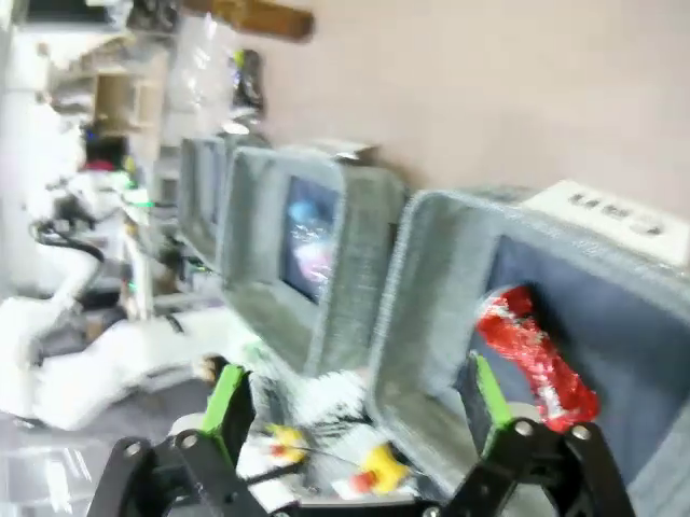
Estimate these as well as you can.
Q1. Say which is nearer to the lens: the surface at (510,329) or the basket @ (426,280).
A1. The surface at (510,329).

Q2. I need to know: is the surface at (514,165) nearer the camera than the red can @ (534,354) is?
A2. No.

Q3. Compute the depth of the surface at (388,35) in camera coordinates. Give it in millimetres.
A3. ~384 mm.

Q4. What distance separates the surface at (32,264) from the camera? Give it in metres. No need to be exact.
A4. ~4.04 m.

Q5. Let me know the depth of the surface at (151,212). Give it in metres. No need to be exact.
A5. ~1.92 m.

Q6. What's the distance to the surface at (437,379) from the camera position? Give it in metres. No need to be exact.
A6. ~0.37 m.

